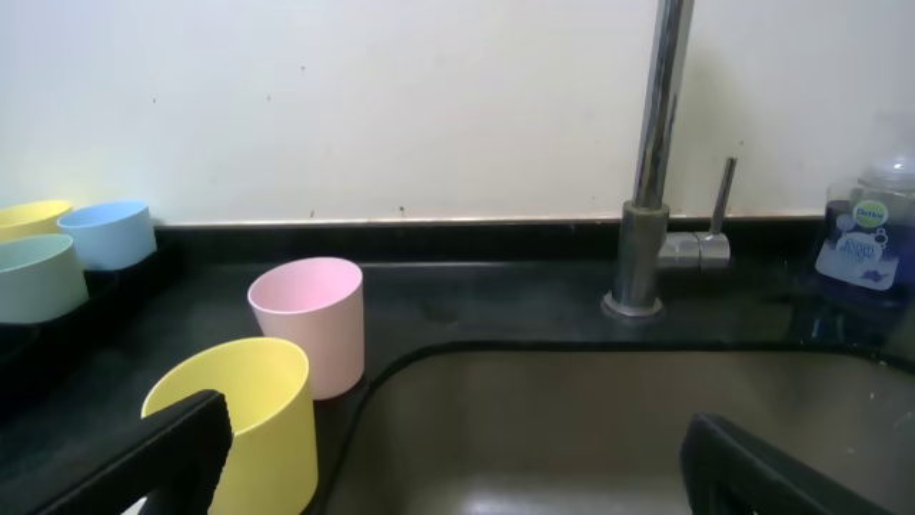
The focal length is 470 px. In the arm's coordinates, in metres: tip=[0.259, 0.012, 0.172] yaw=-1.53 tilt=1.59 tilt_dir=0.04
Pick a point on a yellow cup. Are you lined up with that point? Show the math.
Yellow cup: pixel (252, 369)
Going straight down, the gripper lands: below the picture
Error right in the picture ≈ -0.130 m
Error up in the picture ≈ 0.141 m
Picture right, in the arm's axes = (cos(yaw), sin(yaw)) = (cos(-1.53), sin(-1.53)) = (0.041, -0.999)
Picture up, in the arm's axes = (-sin(yaw), cos(yaw)) = (0.999, 0.041)
Move = error right × picture right + error up × picture up = -0.130 × (0.041, -0.999) + 0.141 × (0.999, 0.041) = (0.136, 0.136) m
New position = tip + move = (0.259, 0.012) + (0.136, 0.136) = (0.395, 0.148) m
Length of the move = √(0.136² + 0.136²) = 0.192 m
Lined up (within 0.02 m)? 0.192 ≥ 0.02, so no
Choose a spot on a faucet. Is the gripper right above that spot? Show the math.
Faucet: pixel (652, 249)
Going straight down, the gripper lands: below the picture
Error right in the picture ≈ 0.153 m
Error up in the picture ≈ 0.290 m
Picture right, in the arm's axes = (cos(yaw), sin(yaw)) = (cos(-1.53), sin(-1.53)) = (0.041, -0.999)
Picture up, in the arm's axes = (-sin(yaw), cos(yaw)) = (0.999, 0.041)
Move = error right × picture right + error up × picture up = 0.153 × (0.041, -0.999) + 0.290 × (0.999, 0.041) = (0.296, -0.141) m
New position = tip + move = (0.259, 0.012) + (0.296, -0.141) = (0.555, -0.129) m
Length of the move = √(0.296² + (-0.141)²) = 0.328 m
Lined up (within 0.02 m)? 0.328 ≥ 0.02, so no
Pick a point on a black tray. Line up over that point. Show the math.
Black tray: pixel (46, 348)
Going straight down, the gripper lands: below the picture
Error right in the picture ≈ -0.334 m
Error up in the picture ≈ 0.213 m
Picture right, in the arm's axes = (cos(yaw), sin(yaw)) = (cos(-1.53), sin(-1.53)) = (0.041, -0.999)
Picture up, in the arm's axes = (-sin(yaw), cos(yaw)) = (0.999, 0.041)
Move = error right × picture right + error up × picture up = -0.334 × (0.041, -0.999) + 0.213 × (0.999, 0.041) = (0.199, 0.342) m
New position = tip + move = (0.259, 0.012) + (0.199, 0.342) = (0.458, 0.354) m
Length of the move = √(0.199² + 0.342²) = 0.396 m
Lined up to begin with (within 0.02 m)? 0.396 ≥ 0.02, so no
